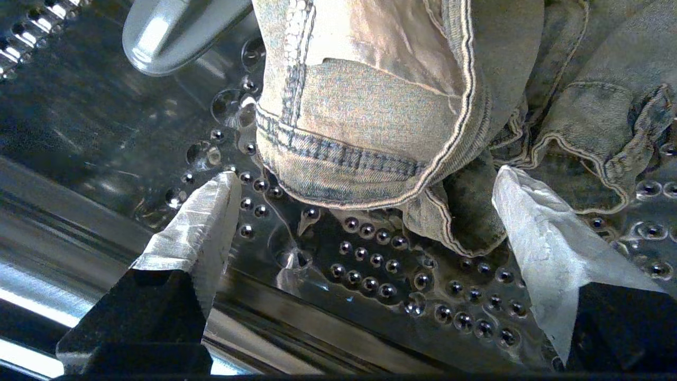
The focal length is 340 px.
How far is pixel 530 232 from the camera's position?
9.1 cm

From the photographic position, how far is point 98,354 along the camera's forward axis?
58mm

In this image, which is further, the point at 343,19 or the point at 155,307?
the point at 343,19

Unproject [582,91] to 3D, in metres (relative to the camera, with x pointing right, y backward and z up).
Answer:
(0.123, -0.171, 0.051)

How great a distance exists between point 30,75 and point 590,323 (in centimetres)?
26.9

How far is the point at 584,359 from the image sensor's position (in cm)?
7.0

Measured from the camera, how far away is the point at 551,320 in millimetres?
82

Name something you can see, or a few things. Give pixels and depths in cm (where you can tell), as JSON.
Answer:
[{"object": "drum paddle", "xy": [169, 32], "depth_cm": 20.9}, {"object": "perforated steel drum", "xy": [380, 275]}]

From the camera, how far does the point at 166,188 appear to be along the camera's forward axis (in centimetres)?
20.6

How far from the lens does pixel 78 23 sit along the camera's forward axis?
0.200 metres

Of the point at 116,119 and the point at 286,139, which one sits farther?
the point at 116,119

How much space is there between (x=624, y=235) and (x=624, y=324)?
14.3cm

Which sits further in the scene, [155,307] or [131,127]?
[131,127]

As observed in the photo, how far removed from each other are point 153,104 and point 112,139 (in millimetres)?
33

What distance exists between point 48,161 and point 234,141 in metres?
0.101

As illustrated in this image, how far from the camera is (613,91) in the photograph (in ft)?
0.546

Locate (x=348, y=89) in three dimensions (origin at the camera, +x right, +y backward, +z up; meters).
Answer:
(0.003, -0.122, 0.037)

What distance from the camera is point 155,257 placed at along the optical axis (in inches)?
3.15
